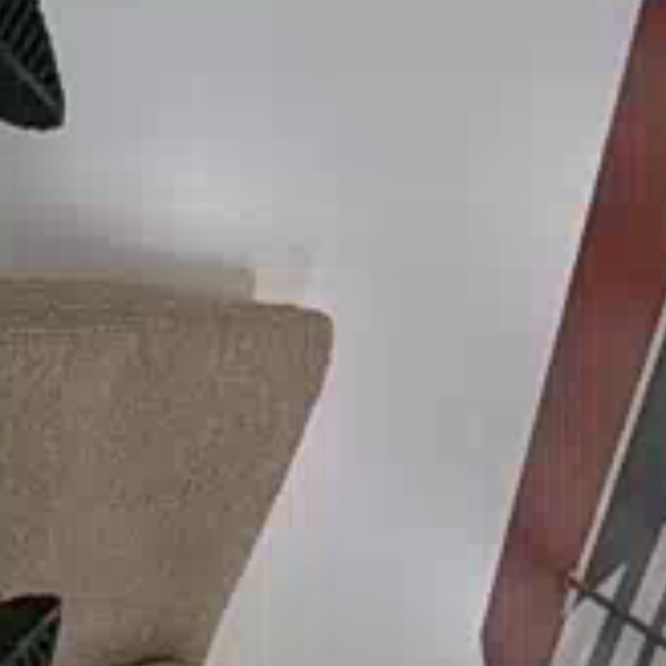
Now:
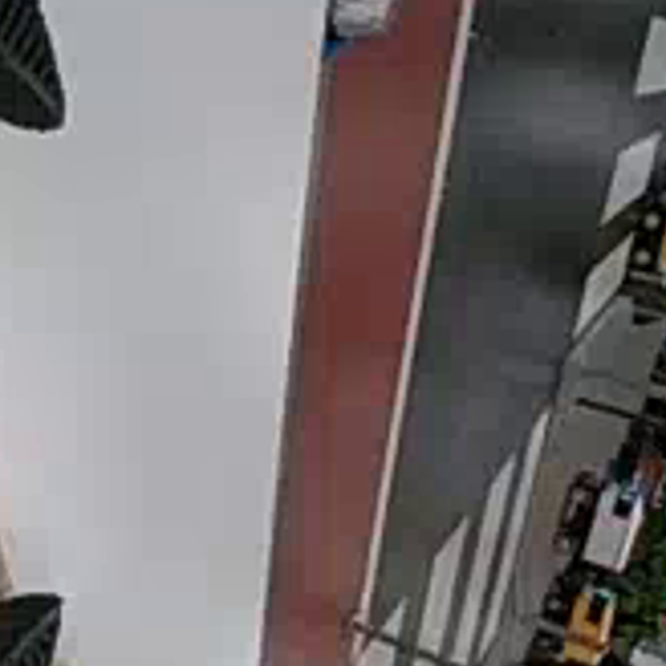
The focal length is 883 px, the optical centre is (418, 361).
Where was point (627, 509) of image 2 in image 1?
out of view
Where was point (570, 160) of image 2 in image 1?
out of view
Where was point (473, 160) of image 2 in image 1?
out of view
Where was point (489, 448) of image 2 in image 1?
out of view
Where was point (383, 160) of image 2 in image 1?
out of view
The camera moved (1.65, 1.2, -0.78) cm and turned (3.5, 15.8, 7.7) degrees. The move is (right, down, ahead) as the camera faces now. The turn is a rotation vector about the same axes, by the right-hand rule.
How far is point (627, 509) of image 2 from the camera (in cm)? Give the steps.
Same point in image 1: out of view, so can't triangulate
Estimated depth ~ 783.1 cm
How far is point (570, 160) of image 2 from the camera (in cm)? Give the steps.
Same point in image 1: out of view, so can't triangulate
Estimated depth ~ 474.2 cm
